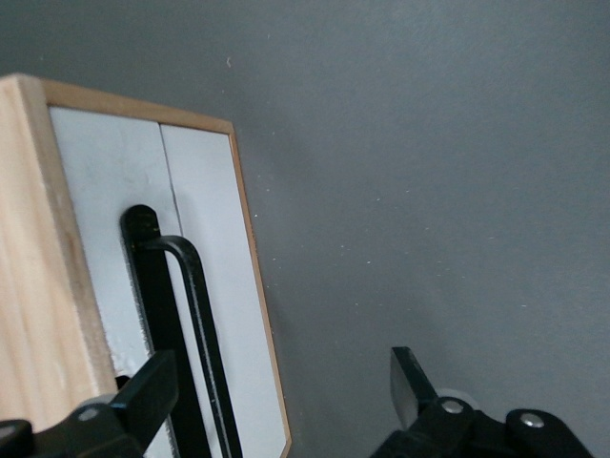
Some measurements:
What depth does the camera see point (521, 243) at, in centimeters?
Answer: I'd say 31.1 centimeters.
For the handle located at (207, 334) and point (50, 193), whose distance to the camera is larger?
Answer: It's the handle located at (207, 334).
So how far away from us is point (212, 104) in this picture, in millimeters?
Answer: It's roughly 363 millimeters from the lens.
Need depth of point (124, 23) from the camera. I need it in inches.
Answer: Approximately 14.7 inches.
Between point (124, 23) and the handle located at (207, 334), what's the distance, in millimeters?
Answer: Looks like 339 millimeters.
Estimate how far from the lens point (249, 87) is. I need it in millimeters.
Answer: It's about 350 millimeters away.
